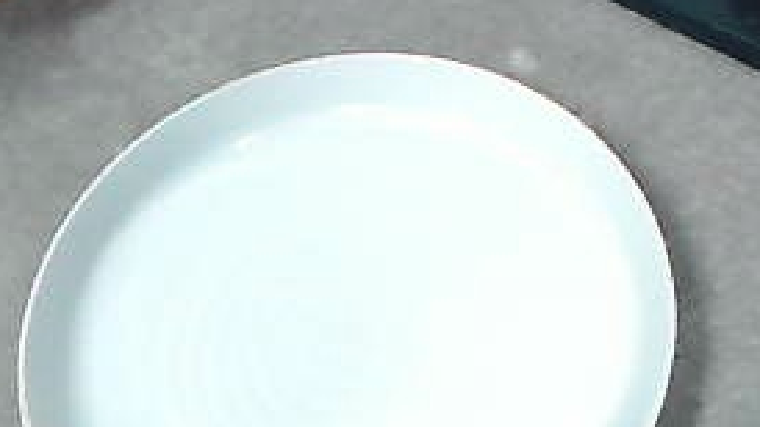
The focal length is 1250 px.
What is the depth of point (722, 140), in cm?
37.2
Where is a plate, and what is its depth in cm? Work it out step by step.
Position in the image: (348, 339)
Endpoints: (20, 346), (672, 346)
Apparent size = 672 - 20 = 652 px
True size ~ 18.5 cm
Distance from the camera = focal length * true size / apparent size = 1250 * 18.5 / 652 = 35.5 cm
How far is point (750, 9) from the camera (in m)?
0.384
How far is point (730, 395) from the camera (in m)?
0.337
